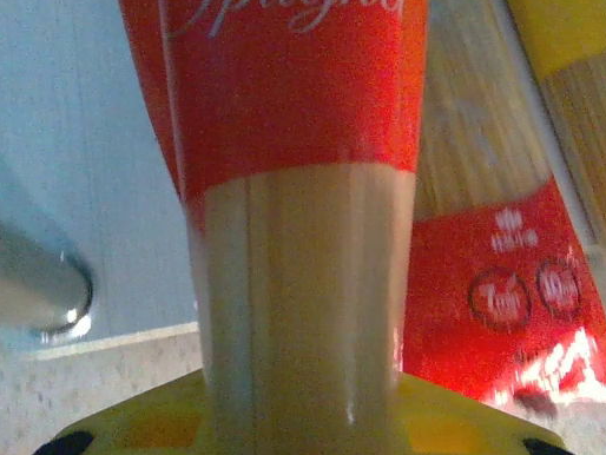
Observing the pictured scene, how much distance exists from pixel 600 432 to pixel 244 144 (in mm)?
292

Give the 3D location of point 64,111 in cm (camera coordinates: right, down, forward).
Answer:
(-9.3, -4.5, 17.6)

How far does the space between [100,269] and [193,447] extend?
0.394 ft

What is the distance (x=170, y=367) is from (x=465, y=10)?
20.7cm

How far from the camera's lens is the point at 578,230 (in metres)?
0.20

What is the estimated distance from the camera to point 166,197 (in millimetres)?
176

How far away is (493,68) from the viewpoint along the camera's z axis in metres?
0.18

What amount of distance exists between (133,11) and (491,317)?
0.452 feet

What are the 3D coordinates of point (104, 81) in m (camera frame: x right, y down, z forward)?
(-0.080, -0.059, 0.182)

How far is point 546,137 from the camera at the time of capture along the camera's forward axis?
0.693ft

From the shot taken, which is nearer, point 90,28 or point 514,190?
point 514,190

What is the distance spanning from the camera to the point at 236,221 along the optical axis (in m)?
0.05

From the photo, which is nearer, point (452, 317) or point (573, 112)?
point (452, 317)

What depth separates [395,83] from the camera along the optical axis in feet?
0.17

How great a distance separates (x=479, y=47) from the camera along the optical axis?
184 mm

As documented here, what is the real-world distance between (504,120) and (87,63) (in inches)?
6.57

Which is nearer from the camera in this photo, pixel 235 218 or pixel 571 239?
pixel 235 218

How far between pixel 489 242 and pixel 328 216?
12.6cm

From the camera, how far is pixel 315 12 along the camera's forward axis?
0.153 feet

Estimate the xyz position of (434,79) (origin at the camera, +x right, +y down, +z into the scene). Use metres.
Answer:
(0.050, -0.057, 0.175)

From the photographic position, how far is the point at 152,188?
0.18m

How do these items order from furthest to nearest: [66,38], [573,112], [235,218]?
1. [573,112]
2. [66,38]
3. [235,218]

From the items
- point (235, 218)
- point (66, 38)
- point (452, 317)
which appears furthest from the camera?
point (66, 38)
